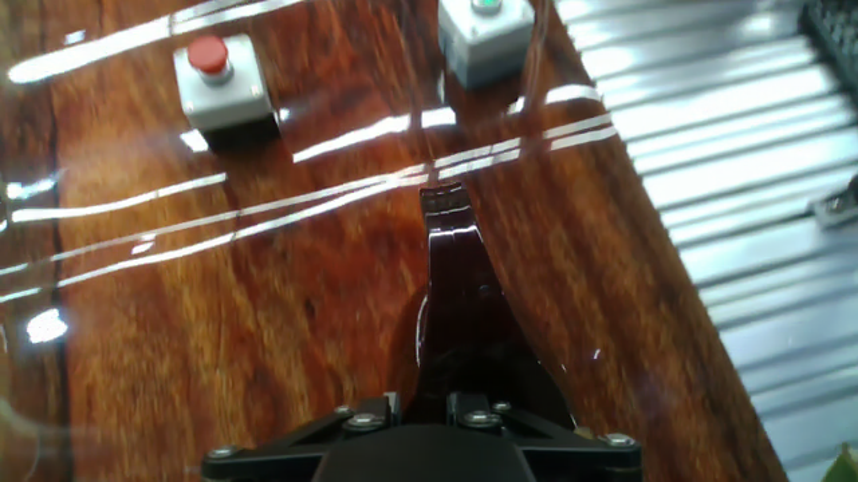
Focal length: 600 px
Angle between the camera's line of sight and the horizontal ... 67°
